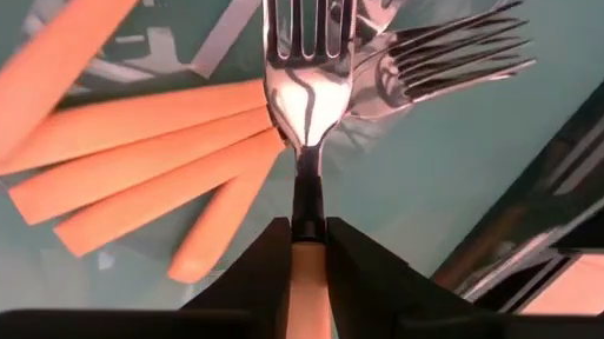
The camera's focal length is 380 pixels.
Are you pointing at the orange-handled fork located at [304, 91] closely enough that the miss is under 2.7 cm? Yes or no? No.
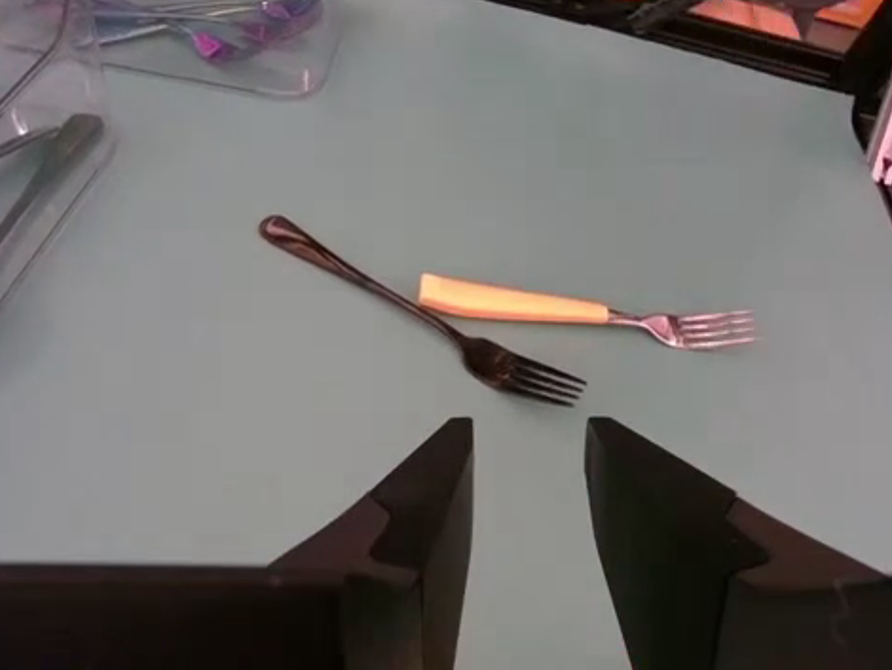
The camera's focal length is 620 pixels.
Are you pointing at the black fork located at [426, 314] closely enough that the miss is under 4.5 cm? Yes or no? No.
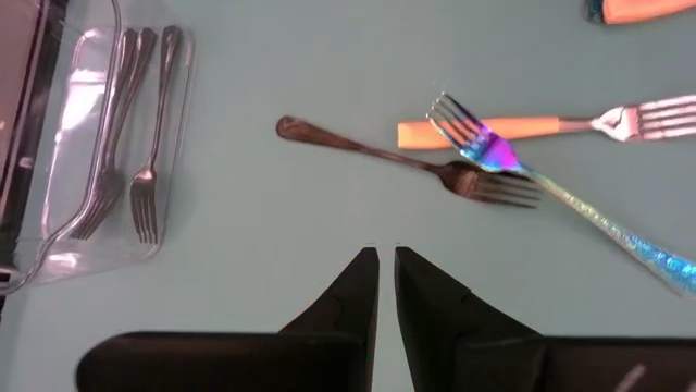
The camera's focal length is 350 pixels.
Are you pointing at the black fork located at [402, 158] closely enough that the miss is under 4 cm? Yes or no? Yes.
